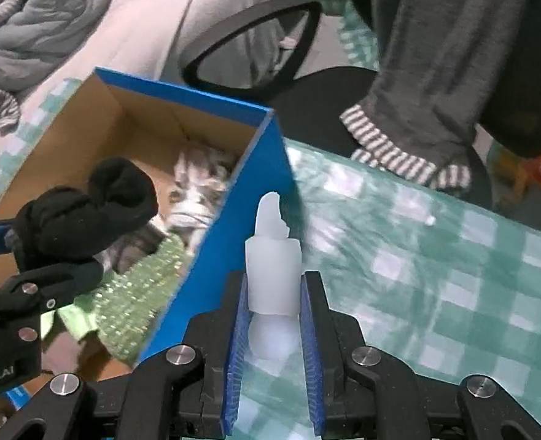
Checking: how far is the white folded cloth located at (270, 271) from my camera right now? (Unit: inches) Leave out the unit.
4.6

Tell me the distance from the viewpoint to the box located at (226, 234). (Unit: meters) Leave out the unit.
0.274

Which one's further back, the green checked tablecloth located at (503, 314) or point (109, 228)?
green checked tablecloth located at (503, 314)

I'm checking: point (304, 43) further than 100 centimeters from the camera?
No

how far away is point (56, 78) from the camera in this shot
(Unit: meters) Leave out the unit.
0.946

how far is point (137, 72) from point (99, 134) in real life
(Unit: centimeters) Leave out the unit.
62.1

